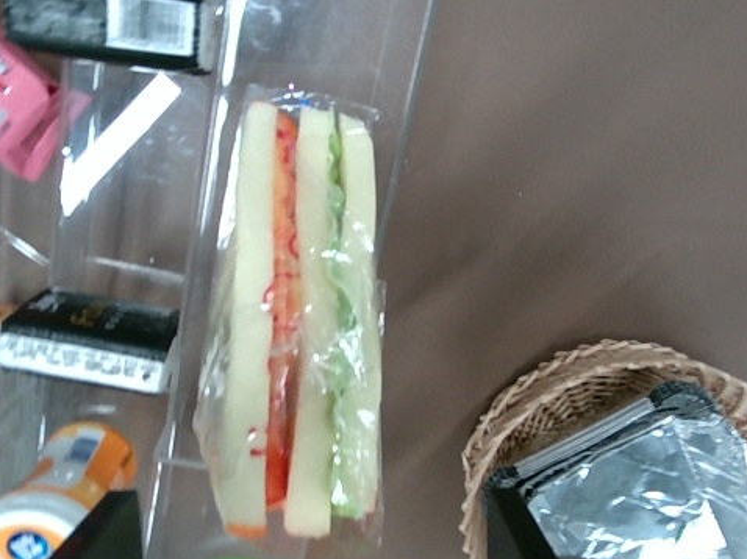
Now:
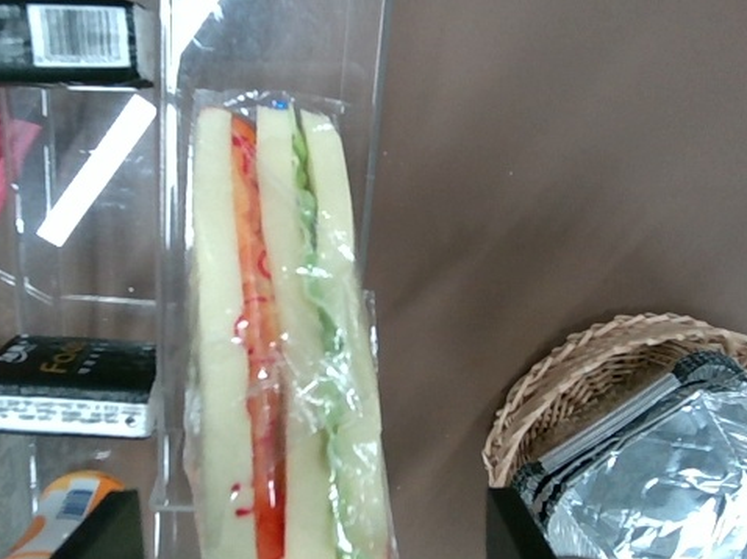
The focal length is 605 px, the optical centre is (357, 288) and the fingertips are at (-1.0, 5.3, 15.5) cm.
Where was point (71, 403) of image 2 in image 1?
[95, 354]
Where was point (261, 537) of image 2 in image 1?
[269, 478]
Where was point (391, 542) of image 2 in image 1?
[379, 497]
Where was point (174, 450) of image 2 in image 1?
[182, 408]
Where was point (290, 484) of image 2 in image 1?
[298, 435]
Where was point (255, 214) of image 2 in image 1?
[291, 200]
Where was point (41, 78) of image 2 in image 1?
[110, 57]
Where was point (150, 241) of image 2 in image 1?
[183, 216]
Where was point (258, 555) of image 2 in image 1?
[265, 490]
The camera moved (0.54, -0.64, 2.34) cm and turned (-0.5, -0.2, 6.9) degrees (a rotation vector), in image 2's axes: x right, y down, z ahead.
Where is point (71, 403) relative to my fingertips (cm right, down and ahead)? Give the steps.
Match in image 1: (95, 354)
Lens distortion: small
With the camera's turn undone = (95, 354) rotated by (0.5, 0.2, -6.9) degrees = (107, 379)
Parallax in x = 107 - 71 = 36 px
Pixels from centre = 107 - 357 = -250 px
Depth = (focal length · move right - pixels from centre · move ahead) / parallax = (605 · 0.54 - (-250) · 2.34) / 36 = (326.7 - (-585)) / 36 = 911.7 / 36 = 25.3 cm
Right of the camera ≈ -12.1 cm
Down from the camera ≈ 4.9 cm
From the fingertips = (right, down, depth) - fingertips = (-12.1, 4.9, 25.3) - (-1.0, 5.3, 15.5) = (-11.1, -0.4, 9.8) cm
Between the fingers? no
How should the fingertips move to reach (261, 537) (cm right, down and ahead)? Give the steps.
Match in image 1: (269, 478)
Lens distortion: small
With the camera's turn undone = (269, 478) rotated by (0.5, 0.2, -6.9) degrees = (294, 481)
Parallax in y = 481 - 537 = -56 px
Pixels from centre = 481 - 288 = 193 px
Depth = (focal length · move down - pixels from centre · move ahead) / parallax = (605 · (-0.64) - 193 · 2.34) / (-56) = (-387.2 - 451.62) / (-56) = -838.82 / (-56) = 15.0 cm
Right of the camera = (x - centre x) · depth / focal length = (261 - 357) · 15.0 / 605 = -2.4 cm
Down from the camera = (y - centre y) · depth / focal length = (537 - 288) · 15.0 / 605 = 6.2 cm
From the fingertips = (right, down, depth) - fingertips = (-2.4, 6.2, 15.0) - (-1.0, 5.3, 15.5) = (-1.4, 0.9, -0.5) cm
Between the fingers? yes
